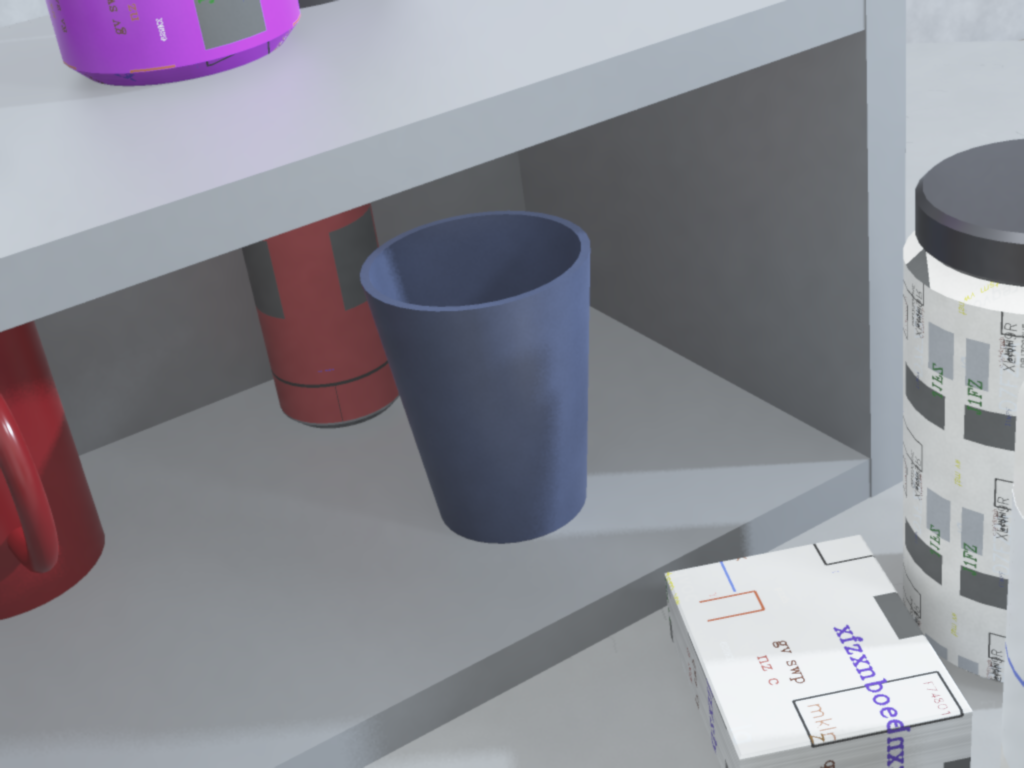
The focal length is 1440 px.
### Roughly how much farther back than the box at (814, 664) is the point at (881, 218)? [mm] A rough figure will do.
about 63 millimetres

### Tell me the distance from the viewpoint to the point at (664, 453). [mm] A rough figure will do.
about 539 millimetres

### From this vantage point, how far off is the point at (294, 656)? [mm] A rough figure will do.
about 463 millimetres

